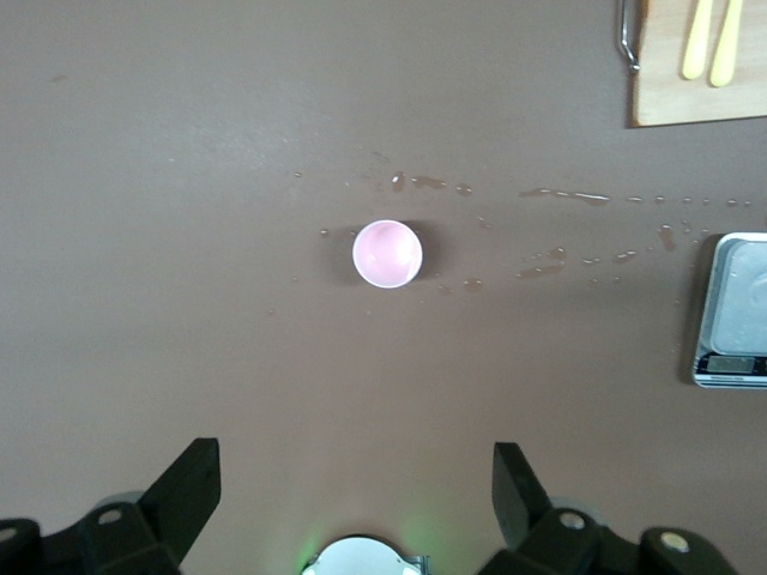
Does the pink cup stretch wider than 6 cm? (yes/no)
yes
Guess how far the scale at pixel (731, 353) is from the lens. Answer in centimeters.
57.6 cm
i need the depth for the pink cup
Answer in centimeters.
55.6 cm
